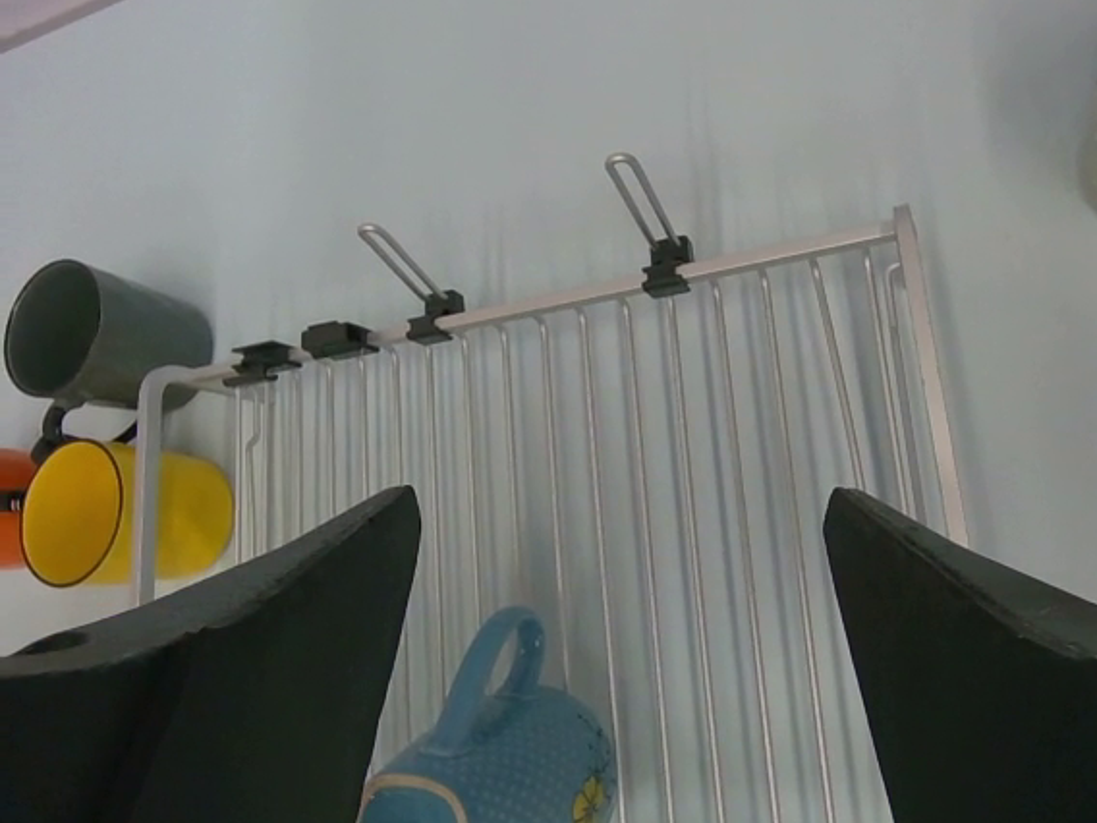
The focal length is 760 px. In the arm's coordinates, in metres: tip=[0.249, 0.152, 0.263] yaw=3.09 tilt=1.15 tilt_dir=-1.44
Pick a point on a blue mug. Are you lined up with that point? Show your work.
Blue mug: at (499, 794)
Where the gripper would land if lowered vertically: (819, 557)
Error right in the picture ≈ -0.104 m
Error up in the picture ≈ -0.089 m
Picture right, in the arm's axes = (cos(yaw), sin(yaw)) = (cos(3.09), sin(3.09)) = (-0.999, 0.052)
Picture up, in the arm's axes = (-sin(yaw), cos(yaw)) = (-0.052, -0.999)
Move = error right × picture right + error up × picture up = -0.104 × (-0.999, 0.052) + (-0.089) × (-0.052, -0.999) = (0.109, 0.084) m
Target = tip + move = (0.249, 0.152) + (0.109, 0.084) = (0.358, 0.236) m
Distance to move = √(0.109² + 0.084²) = 0.138 m
Lined up (within 0.02 m)? 0.138 ≥ 0.02, so no
